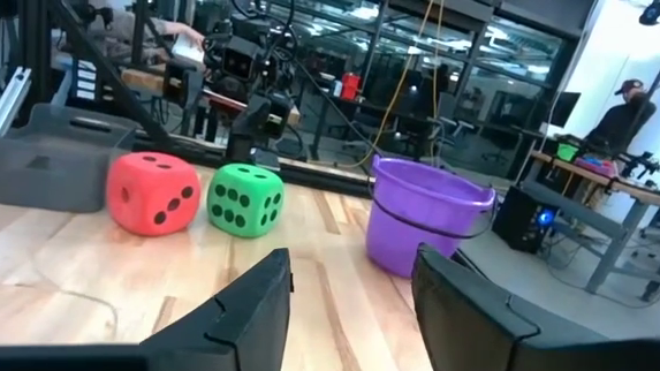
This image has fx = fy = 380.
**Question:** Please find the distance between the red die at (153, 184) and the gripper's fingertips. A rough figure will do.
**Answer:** 0.37 metres.

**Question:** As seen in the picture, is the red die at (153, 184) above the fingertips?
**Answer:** Yes.

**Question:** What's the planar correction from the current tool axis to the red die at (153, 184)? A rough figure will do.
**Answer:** Left: 0.20 metres and down: 0.07 metres.

